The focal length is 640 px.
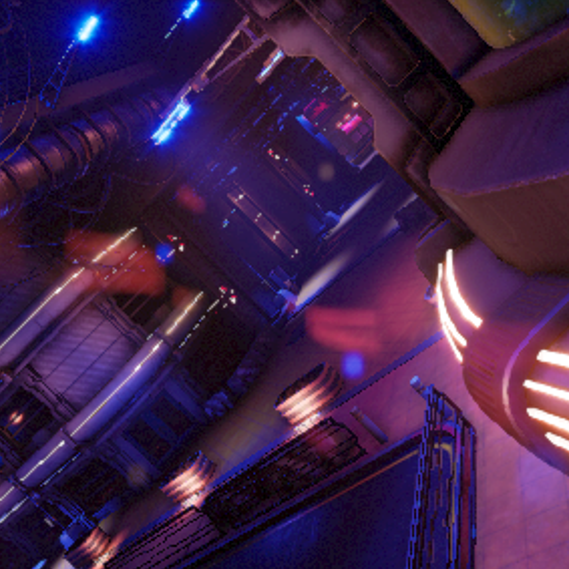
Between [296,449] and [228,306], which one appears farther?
[228,306]

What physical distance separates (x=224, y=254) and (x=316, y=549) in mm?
24464

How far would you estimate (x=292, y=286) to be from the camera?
36857 millimetres

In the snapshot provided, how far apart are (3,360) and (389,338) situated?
1648 cm

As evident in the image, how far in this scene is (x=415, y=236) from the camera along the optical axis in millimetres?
27069

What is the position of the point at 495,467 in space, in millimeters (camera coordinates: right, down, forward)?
(3512, 3100, 10974)

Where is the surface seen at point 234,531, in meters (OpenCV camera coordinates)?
(-1.41, 6.74, 17.21)

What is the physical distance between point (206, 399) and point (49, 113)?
15.0m

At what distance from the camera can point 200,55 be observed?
90.9ft

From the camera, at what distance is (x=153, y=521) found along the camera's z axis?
23.7 meters

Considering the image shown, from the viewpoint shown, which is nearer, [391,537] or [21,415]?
[391,537]

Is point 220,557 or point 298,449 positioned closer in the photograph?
point 298,449

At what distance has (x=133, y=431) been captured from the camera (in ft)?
93.3

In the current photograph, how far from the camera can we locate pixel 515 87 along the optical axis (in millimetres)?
3346

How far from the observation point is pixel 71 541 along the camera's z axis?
29438 millimetres

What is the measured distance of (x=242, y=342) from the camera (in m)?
33.8

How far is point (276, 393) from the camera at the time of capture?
80.8ft

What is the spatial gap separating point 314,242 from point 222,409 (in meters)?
20.0

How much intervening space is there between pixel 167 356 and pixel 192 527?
10065 millimetres

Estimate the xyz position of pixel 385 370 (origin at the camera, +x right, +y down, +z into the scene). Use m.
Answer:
(2.73, 2.44, 17.98)

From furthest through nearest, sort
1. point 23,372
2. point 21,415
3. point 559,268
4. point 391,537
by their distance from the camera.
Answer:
point 21,415 → point 23,372 → point 391,537 → point 559,268

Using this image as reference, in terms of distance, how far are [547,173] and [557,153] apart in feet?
0.31

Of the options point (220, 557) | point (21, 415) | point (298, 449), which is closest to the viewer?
point (298, 449)
